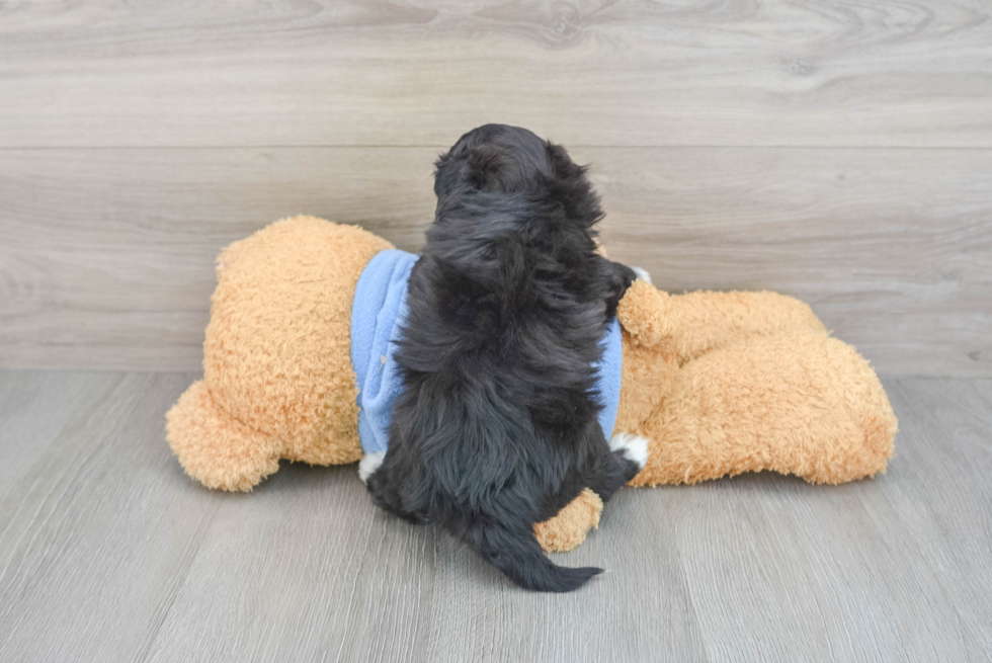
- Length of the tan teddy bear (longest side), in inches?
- 16.9 inches
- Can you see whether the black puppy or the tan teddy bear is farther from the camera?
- The tan teddy bear
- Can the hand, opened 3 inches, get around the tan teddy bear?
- No
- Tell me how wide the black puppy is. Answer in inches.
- 4.2 inches
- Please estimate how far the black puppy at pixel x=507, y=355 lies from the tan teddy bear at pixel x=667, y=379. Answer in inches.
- 5.6 inches
